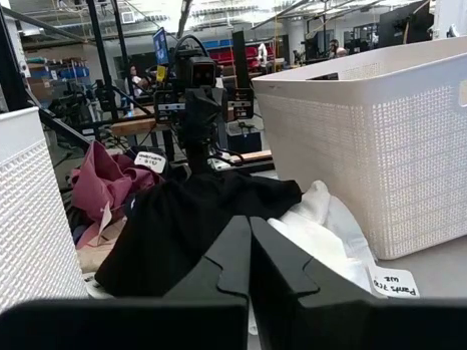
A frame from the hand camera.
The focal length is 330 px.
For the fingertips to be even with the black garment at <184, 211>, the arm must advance 9.1 inches.
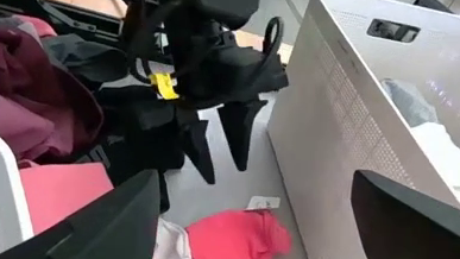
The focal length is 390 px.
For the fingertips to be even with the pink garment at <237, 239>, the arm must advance 9.5 inches.
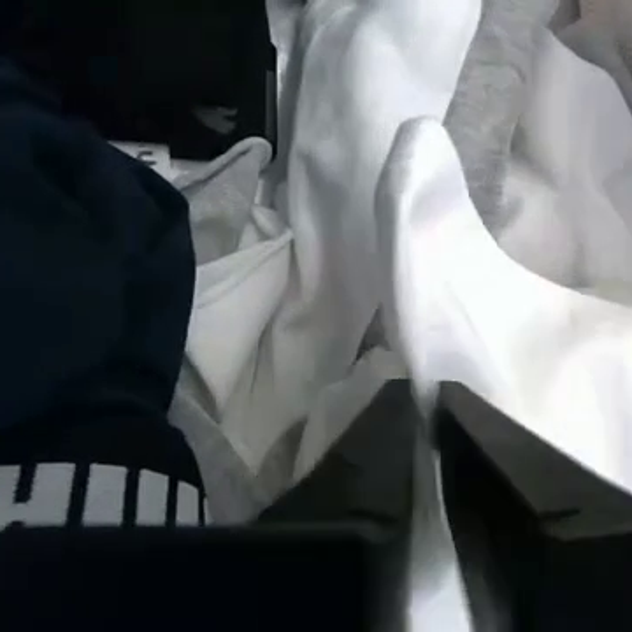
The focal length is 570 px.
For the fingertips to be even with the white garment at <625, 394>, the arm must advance 0.9 inches.
